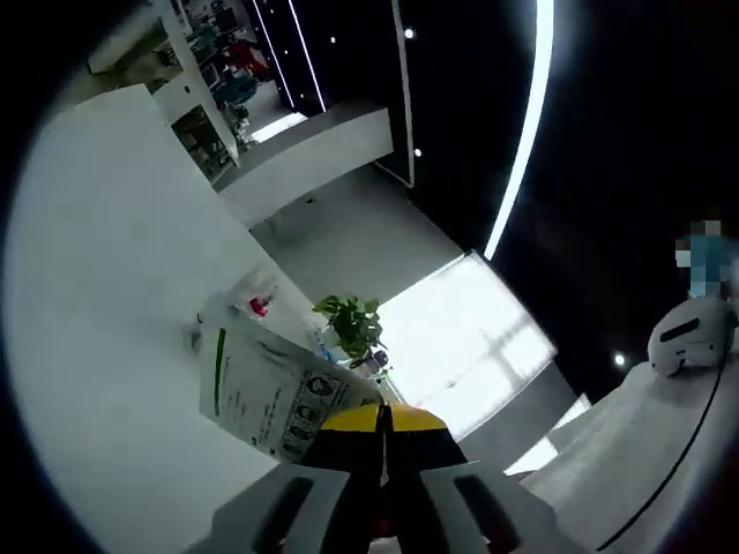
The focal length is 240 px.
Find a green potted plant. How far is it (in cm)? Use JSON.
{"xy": [352, 316], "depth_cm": 113.3}
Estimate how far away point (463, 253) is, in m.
2.907
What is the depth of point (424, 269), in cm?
286.9
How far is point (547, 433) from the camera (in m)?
1.918
